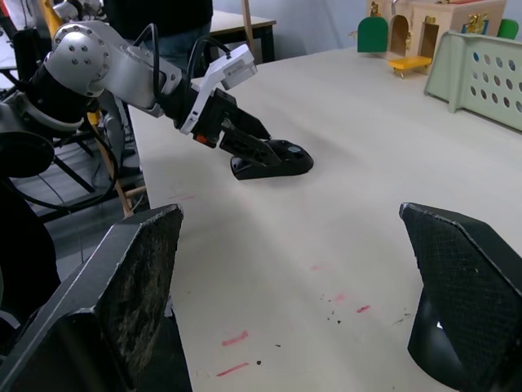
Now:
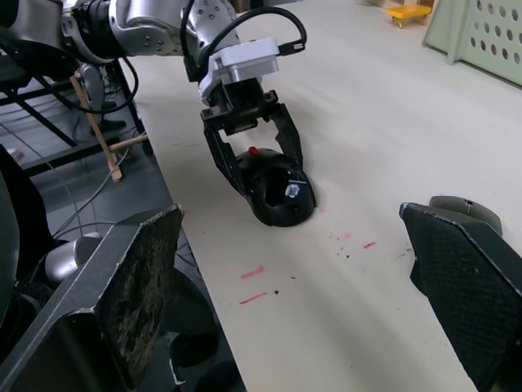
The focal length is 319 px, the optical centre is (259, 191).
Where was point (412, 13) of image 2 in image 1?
[413, 64]
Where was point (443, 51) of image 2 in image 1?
[444, 99]
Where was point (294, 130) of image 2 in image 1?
moved
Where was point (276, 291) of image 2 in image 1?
[259, 362]
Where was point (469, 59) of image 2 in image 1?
[470, 107]
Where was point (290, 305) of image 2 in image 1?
[273, 378]
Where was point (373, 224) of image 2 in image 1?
[369, 285]
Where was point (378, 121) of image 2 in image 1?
[378, 171]
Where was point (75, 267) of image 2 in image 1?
hidden
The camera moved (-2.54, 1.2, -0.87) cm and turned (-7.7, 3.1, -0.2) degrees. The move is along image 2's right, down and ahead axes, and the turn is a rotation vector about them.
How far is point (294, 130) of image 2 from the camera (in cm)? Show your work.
Match in image 1: it moved, so can't triangulate
Depth ≈ 32.8 cm
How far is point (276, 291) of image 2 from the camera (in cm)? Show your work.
Match in image 1: (259, 362)
Lens distortion: small
Corrected for the turn = (259, 362) rotated by (7.7, -3.1, 0.2) degrees = (242, 310)
Parallax in x = 242 − 276 = -34 px
Pixels from centre = 242 − 259 = -17 px
Depth = (focal length × move right − pixels from centre × move ahead) / parallax = (319 × (-2.54) − (-17) × (-0.87)) / (-34) = (-810.26 − 14.79) / (-34) = -825.05 / (-34) = 24.3 cm
